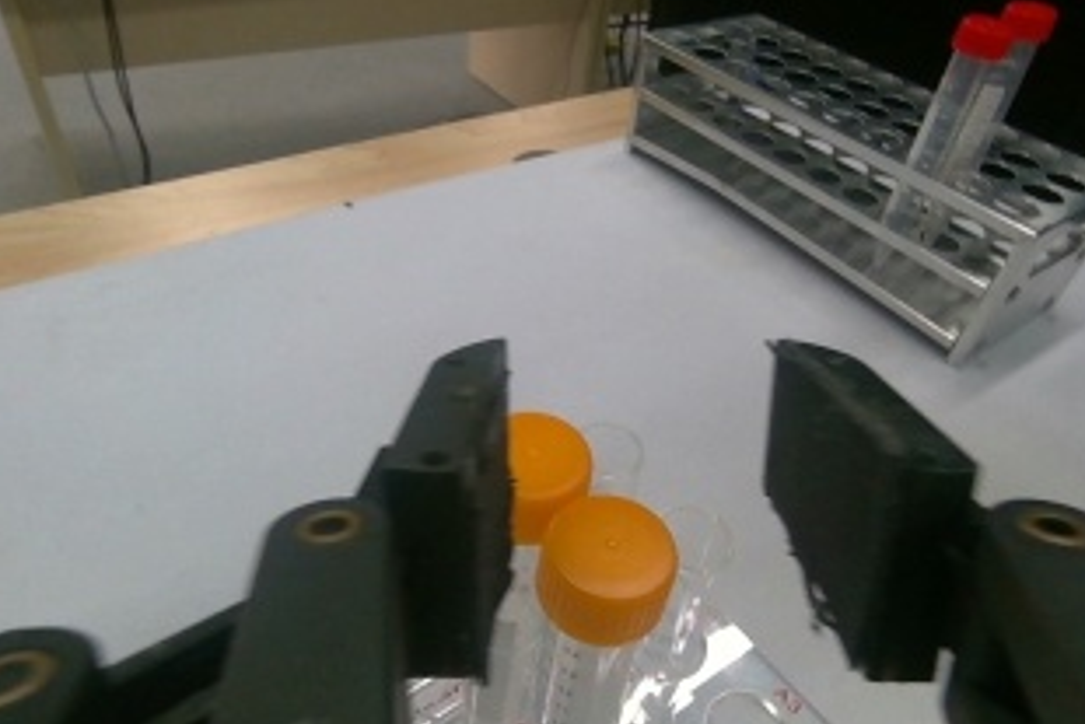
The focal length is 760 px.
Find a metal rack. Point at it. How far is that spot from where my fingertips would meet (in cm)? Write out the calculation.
Where the fingertips would meet: at (630, 405), depth: about 11.2 cm
Metal rack: at (740, 124), depth: about 43.2 cm
Forward = object depth - fingertip depth = 43.2 - 11.2 = 32.0 cm
Right of the fingertips: about 9.1 cm
Down from the fingertips: about -15.5 cm
Straight-line distance = sqrt(forward^2 + right^2 + down^2) = sqrt(32.0^2 + 9.1^2 + (-15.5)^2) = 36.7 cm
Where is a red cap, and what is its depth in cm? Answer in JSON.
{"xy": [981, 36], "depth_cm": 30.2}
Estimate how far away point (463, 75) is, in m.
2.372
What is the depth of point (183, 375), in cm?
30.0
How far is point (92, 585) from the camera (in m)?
0.230
